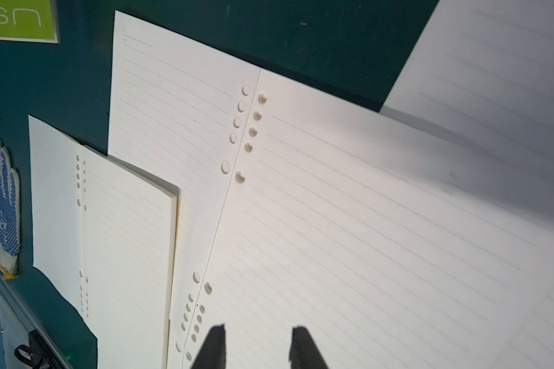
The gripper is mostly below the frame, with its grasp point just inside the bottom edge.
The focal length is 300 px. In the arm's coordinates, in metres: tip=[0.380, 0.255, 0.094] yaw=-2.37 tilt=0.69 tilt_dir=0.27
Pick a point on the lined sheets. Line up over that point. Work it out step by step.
Lined sheets: at (357, 226)
Going straight down, the gripper lands at: (341, 266)
Error right in the image ≈ 0.007 m
Error up in the image ≈ 0.022 m
Image right, in the arm's axes = (cos(yaw), sin(yaw)) = (cos(-2.37), sin(-2.37)) = (-0.717, -0.697)
Image up, in the arm's axes = (-sin(yaw), cos(yaw)) = (0.697, -0.717)
Move = error right × image right + error up × image up = 0.007 × (-0.717, -0.697) + 0.022 × (0.697, -0.717) = (0.010, -0.021) m
New position = tip + move = (0.380, 0.255) + (0.010, -0.021) = (0.390, 0.234) m
Length of the move = √(0.010² + (-0.021)²) = 0.023 m
Already lined up (within 0.02 m)? 0.023 ≥ 0.02, so no
